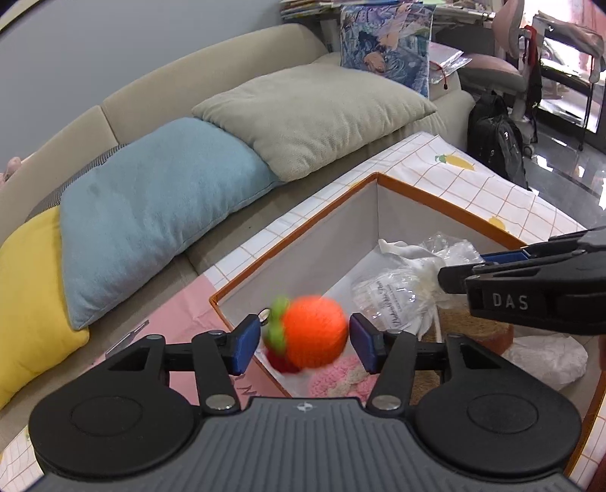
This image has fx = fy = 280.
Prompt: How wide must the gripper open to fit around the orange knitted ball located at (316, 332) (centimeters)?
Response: 3.1cm

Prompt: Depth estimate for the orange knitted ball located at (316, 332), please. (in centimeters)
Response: 12.8cm

